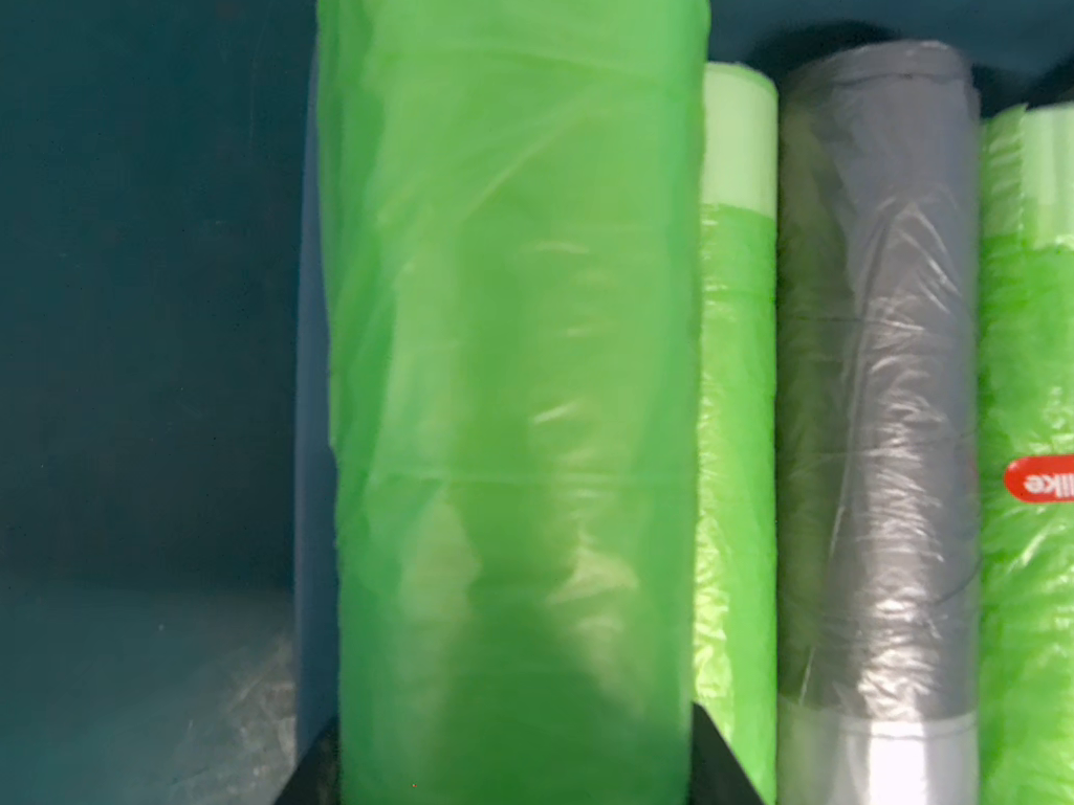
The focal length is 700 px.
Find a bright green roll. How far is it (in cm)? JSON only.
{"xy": [513, 303], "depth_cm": 7.0}
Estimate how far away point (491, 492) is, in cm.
6.9
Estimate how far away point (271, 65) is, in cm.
16.9
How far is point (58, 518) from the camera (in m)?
0.159
